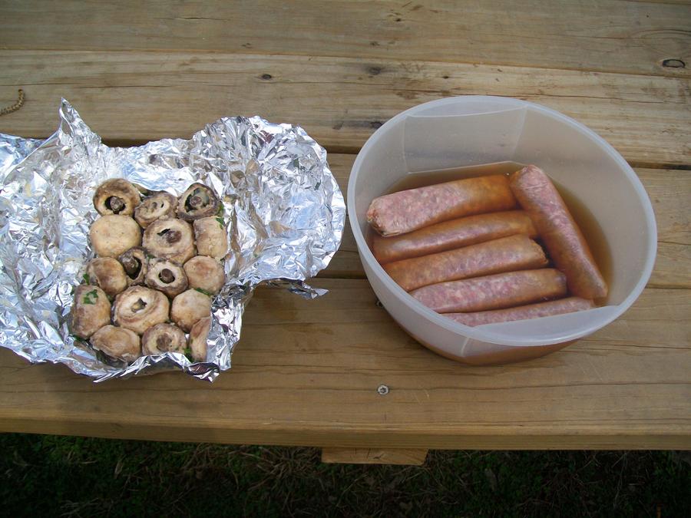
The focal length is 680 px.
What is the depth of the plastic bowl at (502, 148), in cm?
59.8
